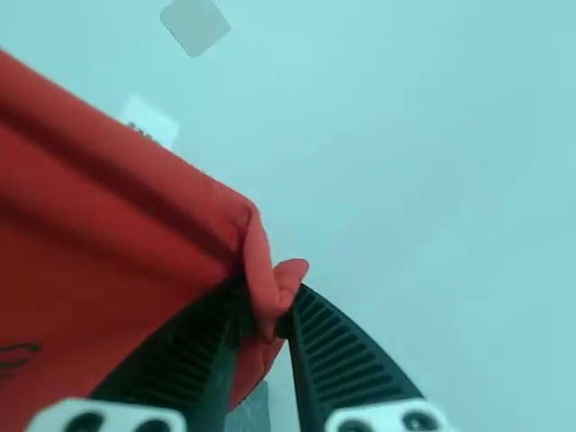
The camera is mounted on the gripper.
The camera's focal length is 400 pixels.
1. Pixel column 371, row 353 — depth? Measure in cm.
9.5 cm.
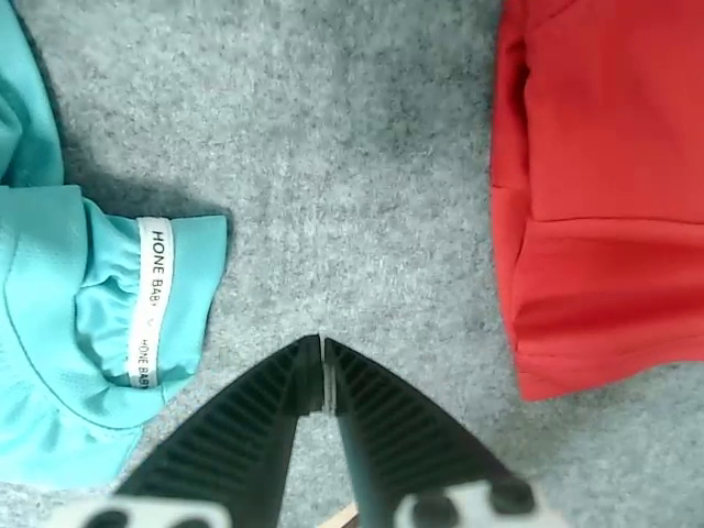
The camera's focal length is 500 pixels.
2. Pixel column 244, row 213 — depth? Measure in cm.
17.4 cm.
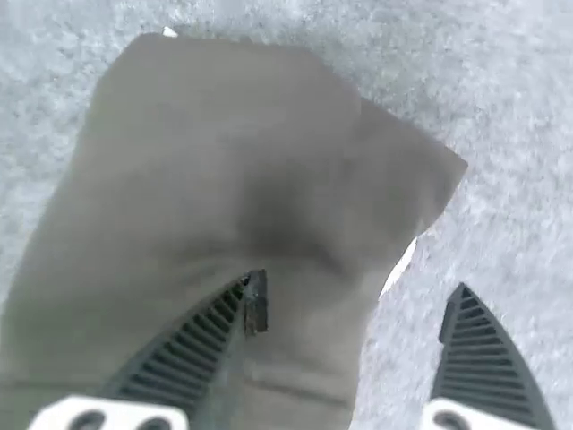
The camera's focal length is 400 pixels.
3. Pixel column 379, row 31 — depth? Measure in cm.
21.6 cm.
